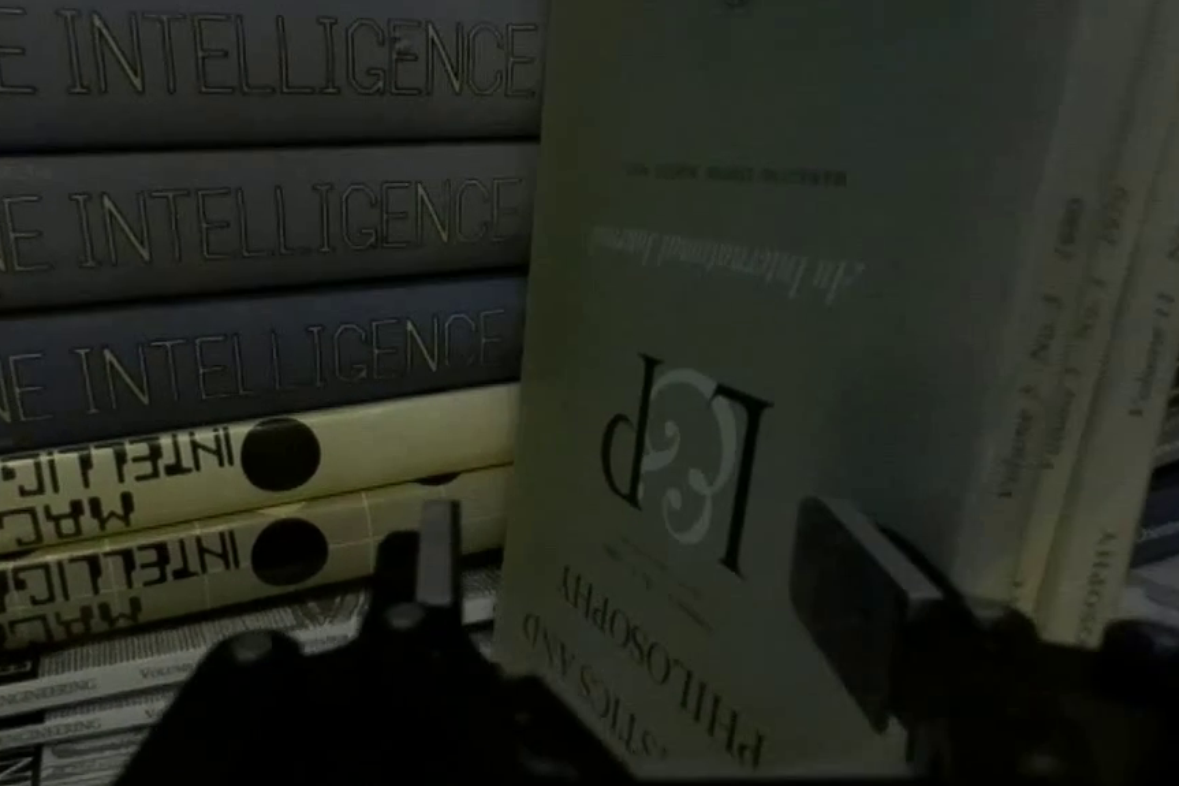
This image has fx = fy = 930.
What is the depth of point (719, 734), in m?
0.208
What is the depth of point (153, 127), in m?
0.239
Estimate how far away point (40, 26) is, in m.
0.223
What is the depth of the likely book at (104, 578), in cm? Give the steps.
Actual span: about 2.8 cm
Edge pixels: (97, 540), (114, 632)
Span in pixels = sqrt((114 - 97)^2 + (632 - 540)^2) = 94 px
Distance = focal length * actual span / span in pixels = 930 * 2.8 / 94 = 27.7 cm
